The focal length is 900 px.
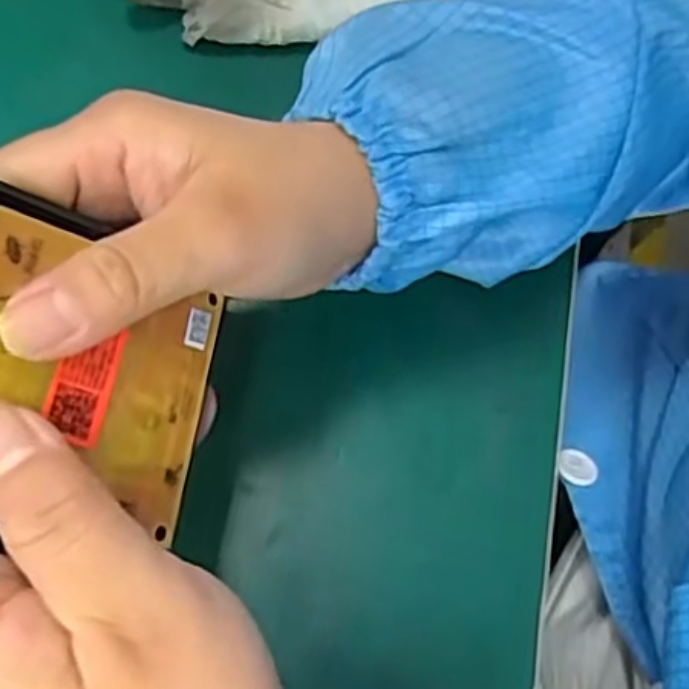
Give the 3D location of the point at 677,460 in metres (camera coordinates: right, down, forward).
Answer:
(0.142, 0.046, 0.405)

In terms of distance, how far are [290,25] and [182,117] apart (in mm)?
157

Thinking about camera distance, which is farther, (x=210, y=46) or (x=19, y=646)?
(x=210, y=46)

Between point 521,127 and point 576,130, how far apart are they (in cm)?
2.0

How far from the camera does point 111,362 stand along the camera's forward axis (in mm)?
224

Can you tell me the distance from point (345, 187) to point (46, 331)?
92 mm

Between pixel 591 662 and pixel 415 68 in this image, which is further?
pixel 591 662

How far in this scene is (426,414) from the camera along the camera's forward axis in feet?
1.13

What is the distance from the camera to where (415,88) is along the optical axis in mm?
266

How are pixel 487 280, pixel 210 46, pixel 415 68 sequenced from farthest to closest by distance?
pixel 210 46
pixel 487 280
pixel 415 68

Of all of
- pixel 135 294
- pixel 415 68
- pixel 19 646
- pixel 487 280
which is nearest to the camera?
pixel 19 646

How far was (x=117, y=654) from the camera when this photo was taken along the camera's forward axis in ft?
0.62

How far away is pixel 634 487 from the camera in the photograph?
43.3cm

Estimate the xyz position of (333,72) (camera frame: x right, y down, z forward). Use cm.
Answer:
(-0.4, -8.9, 28.0)

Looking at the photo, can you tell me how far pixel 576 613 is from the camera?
431 mm

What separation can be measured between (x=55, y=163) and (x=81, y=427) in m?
0.07

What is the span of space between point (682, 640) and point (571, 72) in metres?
0.17

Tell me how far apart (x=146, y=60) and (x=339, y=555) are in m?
0.22

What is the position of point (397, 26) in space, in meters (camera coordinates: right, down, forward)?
(0.017, -0.106, 0.284)

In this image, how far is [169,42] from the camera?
375 millimetres

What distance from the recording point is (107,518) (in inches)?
7.71

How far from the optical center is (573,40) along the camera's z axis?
11.20 inches
